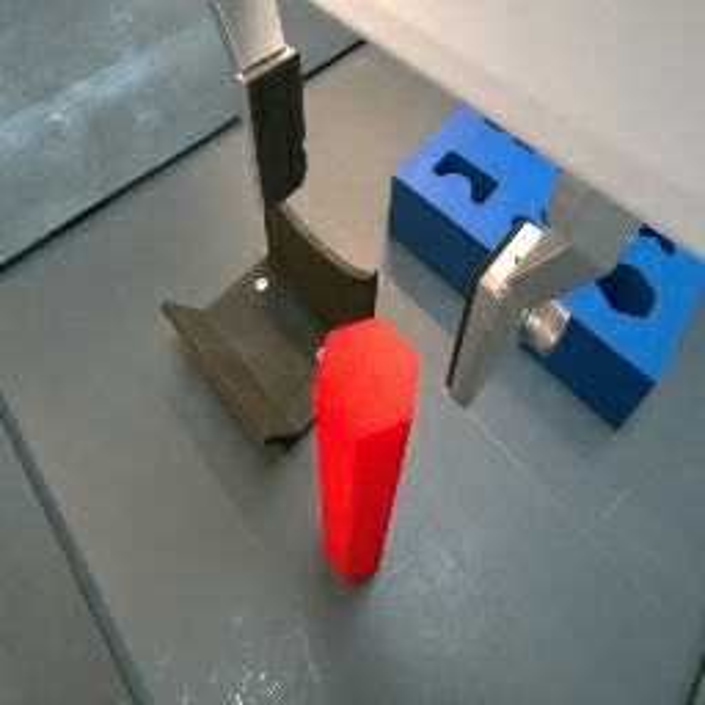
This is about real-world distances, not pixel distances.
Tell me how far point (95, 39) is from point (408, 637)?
1.559ft

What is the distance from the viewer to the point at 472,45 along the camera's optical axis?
7.5 centimetres

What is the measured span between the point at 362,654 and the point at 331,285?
18.7 centimetres

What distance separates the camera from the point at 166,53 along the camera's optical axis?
43.9cm

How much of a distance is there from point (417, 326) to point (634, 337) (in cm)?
15.4

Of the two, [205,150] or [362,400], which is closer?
[362,400]

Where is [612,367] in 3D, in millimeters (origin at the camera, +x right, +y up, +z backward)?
(187, -8, -297)

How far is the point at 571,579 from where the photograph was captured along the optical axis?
0.890 feet

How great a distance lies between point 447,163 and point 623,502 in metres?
0.246

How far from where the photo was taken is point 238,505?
28.9 centimetres

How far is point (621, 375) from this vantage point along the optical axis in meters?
0.295

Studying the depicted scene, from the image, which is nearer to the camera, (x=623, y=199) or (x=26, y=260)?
(x=623, y=199)

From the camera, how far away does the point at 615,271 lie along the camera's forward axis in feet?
1.087

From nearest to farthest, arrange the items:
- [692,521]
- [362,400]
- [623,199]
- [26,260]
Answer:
[623,199] < [362,400] < [692,521] < [26,260]

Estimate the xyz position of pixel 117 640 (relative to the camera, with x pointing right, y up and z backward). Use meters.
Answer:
(-0.135, -0.128, -0.252)

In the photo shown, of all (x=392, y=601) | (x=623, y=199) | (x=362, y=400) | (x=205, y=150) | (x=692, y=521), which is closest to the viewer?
(x=623, y=199)

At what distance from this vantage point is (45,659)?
0.221 meters

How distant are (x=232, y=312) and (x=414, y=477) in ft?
0.575

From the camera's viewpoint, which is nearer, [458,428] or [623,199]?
[623,199]

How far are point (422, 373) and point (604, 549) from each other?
14.9 centimetres

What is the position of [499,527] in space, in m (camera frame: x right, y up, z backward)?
(0.104, -0.088, -0.286)

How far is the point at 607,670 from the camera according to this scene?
0.250 metres

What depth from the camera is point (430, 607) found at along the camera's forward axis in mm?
263
